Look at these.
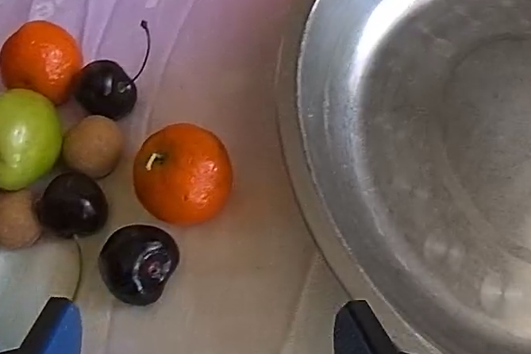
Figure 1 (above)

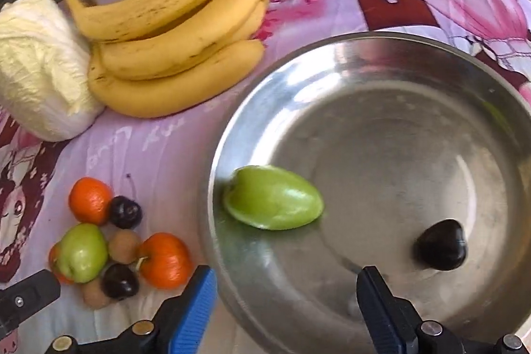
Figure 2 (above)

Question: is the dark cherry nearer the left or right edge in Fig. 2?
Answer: Right.

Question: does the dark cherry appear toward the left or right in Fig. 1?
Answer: Left.

